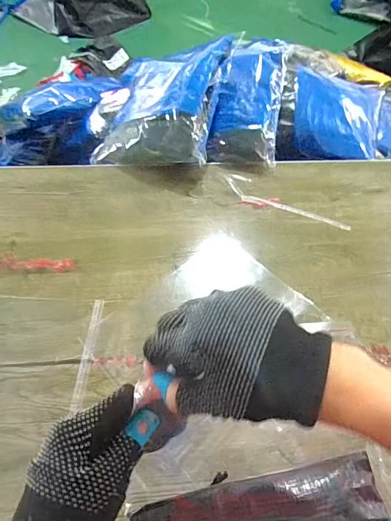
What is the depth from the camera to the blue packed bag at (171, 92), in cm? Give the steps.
Opposite edges: (93, 161), (233, 39)
Real span across the view: about 33.7 cm
Span in the image = sqrt((233 - 93)^2 + (161 - 39)^2) = 186 px
Focal length: about 400 px
Distance = focal length * real span / span in the image = 400 * 33.7 / 186 = 72.5 cm
